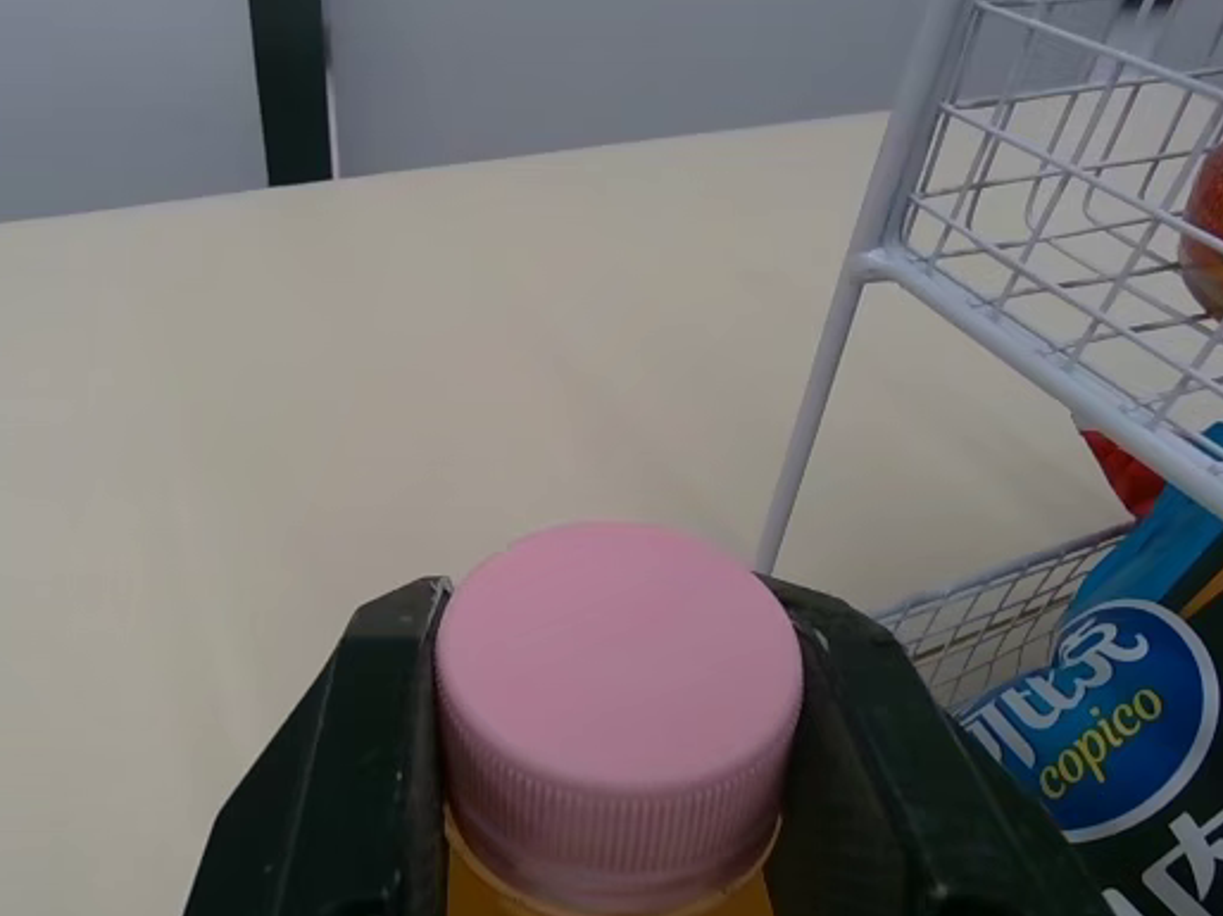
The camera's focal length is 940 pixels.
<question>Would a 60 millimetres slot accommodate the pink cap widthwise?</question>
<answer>Yes.</answer>
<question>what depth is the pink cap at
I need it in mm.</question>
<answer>75 millimetres.</answer>
